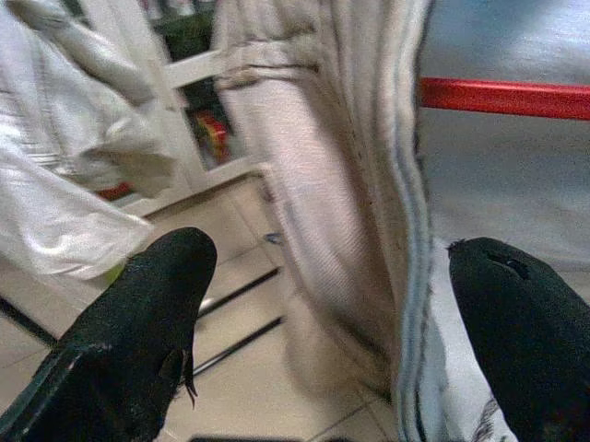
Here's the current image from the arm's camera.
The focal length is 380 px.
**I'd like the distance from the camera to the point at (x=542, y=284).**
The point at (x=542, y=284) lies at roughly 71 millimeters from the camera.

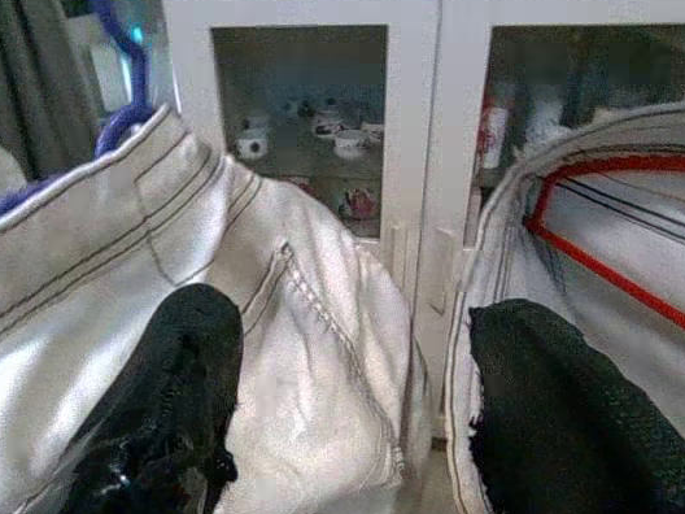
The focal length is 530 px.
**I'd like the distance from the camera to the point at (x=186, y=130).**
The point at (x=186, y=130) lies at roughly 193 millimeters from the camera.

